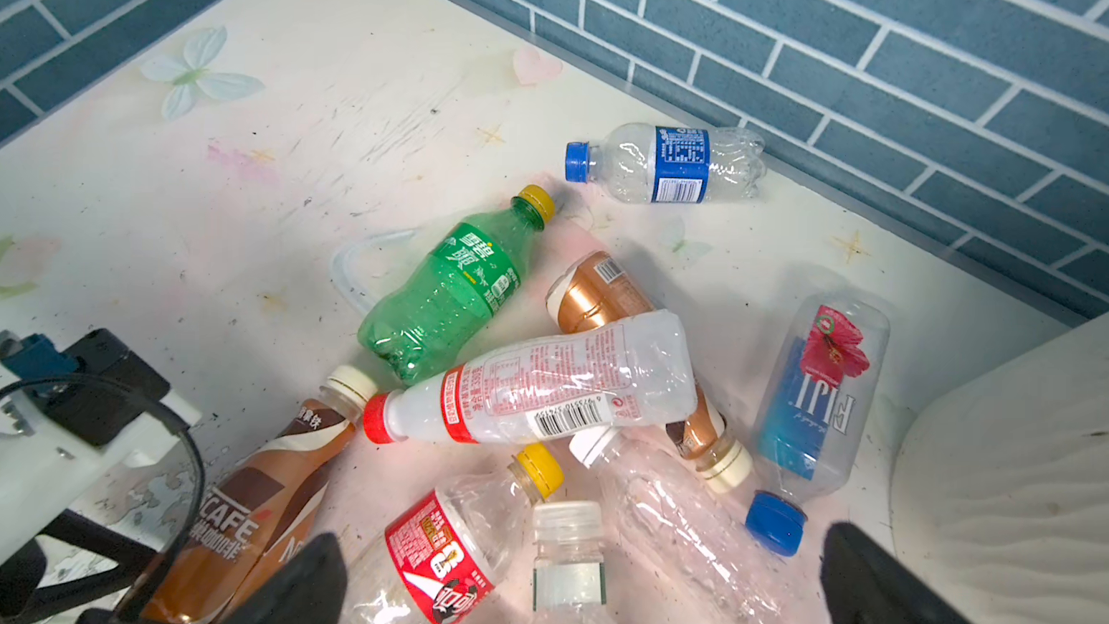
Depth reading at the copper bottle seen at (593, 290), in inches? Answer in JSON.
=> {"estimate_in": 12.4}
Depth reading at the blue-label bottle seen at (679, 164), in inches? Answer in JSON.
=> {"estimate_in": 14.8}
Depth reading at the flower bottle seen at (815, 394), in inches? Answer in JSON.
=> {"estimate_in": 11.9}
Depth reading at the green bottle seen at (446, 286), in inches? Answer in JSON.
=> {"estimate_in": 12.4}
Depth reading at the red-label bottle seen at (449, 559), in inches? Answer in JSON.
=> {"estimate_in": 9.7}
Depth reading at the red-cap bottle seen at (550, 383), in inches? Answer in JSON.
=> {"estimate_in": 10.5}
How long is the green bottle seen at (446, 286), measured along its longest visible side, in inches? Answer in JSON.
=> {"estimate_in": 6.2}
